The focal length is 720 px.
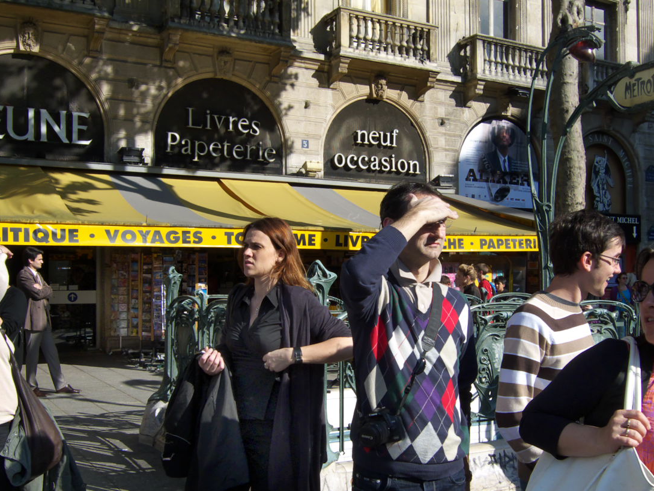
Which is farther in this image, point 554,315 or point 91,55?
point 91,55

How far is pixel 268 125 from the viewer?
13048mm

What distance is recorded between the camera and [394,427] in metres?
2.24

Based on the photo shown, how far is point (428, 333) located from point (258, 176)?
34.7 ft

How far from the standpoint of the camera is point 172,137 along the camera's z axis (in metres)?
12.2

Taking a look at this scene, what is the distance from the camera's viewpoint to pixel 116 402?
7.60 metres

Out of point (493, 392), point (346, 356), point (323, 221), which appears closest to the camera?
point (346, 356)

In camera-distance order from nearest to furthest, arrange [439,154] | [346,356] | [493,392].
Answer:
[346,356]
[493,392]
[439,154]

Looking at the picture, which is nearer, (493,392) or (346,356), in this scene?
(346,356)

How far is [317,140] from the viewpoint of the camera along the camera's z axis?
44.1 ft

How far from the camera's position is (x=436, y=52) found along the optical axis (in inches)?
576

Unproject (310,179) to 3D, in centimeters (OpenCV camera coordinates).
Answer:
(-30, -120, 1322)

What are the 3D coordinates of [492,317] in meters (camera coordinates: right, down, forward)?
(1.03, 0.45, 4.48)

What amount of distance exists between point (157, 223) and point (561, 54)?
5.47m

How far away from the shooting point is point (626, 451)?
1.63 metres

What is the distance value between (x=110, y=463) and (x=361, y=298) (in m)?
3.68

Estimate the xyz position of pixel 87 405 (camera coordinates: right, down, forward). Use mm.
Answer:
(-2453, 1640, 7395)

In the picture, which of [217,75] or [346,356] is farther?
[217,75]

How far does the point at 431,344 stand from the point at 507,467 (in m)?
2.58

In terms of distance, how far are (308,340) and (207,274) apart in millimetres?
9889

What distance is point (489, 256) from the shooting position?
50.0ft

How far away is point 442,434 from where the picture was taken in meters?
2.33

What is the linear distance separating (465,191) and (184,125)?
244 inches
